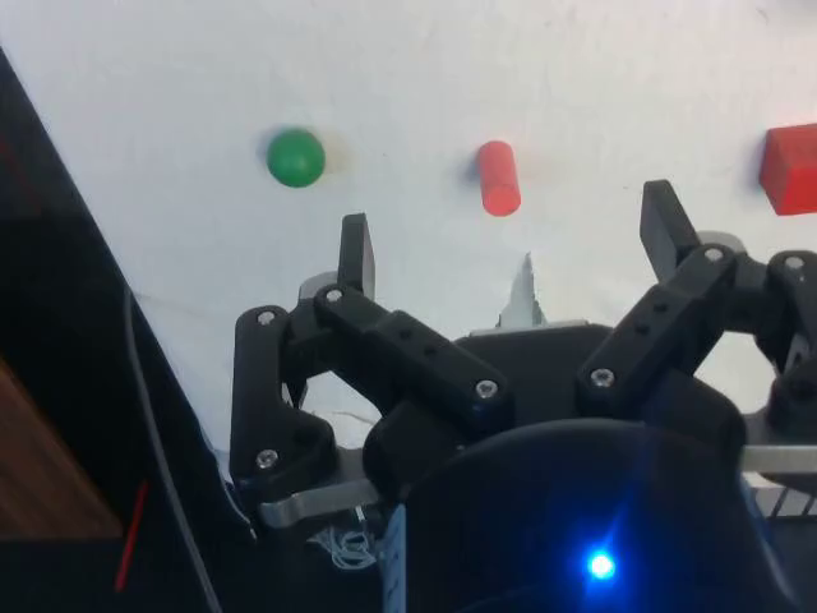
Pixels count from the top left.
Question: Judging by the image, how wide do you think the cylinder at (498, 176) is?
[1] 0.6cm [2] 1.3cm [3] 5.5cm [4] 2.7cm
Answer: 4

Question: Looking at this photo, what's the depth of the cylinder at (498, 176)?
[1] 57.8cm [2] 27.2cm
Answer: 1

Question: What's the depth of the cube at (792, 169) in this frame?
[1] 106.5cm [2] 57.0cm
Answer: 2

